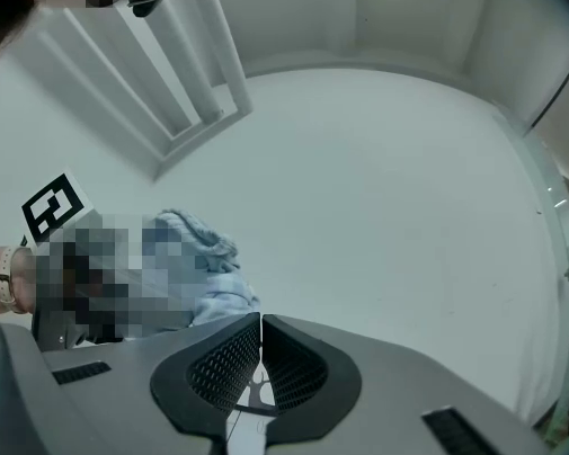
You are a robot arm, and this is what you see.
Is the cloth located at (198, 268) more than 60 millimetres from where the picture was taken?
yes
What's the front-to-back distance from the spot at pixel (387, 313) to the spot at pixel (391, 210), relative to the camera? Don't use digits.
one hundred thirteen millimetres
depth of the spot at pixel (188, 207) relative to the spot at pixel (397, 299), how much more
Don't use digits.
one hundred ninety-five millimetres
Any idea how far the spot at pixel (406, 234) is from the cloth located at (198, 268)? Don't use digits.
six hundred twenty-four millimetres
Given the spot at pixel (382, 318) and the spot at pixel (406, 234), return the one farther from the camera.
the spot at pixel (406, 234)
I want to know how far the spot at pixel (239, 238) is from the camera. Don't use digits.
five hundred seventy-nine millimetres
